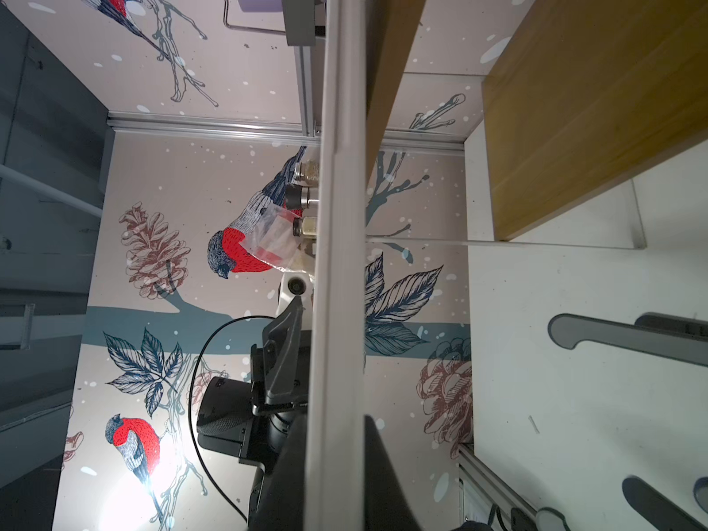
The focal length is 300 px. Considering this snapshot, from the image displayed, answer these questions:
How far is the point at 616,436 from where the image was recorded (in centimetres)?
37.5

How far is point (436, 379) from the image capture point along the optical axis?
0.77m

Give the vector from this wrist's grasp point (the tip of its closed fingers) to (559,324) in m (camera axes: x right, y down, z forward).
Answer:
(0.192, 0.000, 0.192)

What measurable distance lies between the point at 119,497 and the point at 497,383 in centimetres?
85.4

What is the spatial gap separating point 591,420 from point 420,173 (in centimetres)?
62.0

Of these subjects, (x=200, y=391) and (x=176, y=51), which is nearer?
(x=176, y=51)

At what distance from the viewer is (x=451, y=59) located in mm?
610

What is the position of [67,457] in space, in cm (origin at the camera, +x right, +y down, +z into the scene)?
(-65.1, 40.6, 62.6)

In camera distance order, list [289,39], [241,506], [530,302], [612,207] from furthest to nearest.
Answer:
[241,506] > [530,302] > [612,207] > [289,39]

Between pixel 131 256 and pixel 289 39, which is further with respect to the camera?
pixel 131 256

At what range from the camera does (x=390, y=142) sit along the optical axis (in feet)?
2.71

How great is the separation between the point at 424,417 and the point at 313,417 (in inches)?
30.67

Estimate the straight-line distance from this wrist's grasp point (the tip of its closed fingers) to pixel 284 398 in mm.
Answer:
169

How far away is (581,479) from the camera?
41.9 centimetres

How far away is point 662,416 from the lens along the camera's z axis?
1.087 feet

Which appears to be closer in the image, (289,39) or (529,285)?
(289,39)

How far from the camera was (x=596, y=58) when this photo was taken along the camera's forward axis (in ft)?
0.76

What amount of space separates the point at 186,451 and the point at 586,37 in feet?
2.98

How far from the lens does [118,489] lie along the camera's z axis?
0.64 meters

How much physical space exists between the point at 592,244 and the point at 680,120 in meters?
0.28

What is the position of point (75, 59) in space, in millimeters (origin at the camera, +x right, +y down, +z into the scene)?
(-570, -393, 560)

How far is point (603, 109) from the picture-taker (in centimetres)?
22.5

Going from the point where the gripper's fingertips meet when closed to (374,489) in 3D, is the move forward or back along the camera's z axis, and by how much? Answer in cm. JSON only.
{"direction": "back", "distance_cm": 2.8}

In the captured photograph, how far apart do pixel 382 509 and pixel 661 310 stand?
417mm

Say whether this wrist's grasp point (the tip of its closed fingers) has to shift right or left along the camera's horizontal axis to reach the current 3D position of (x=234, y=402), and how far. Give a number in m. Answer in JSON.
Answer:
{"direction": "left", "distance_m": 0.117}

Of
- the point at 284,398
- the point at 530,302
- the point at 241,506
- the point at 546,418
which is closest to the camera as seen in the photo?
the point at 284,398

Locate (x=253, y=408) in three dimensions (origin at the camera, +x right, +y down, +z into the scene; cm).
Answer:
(-9.2, 12.1, 26.5)
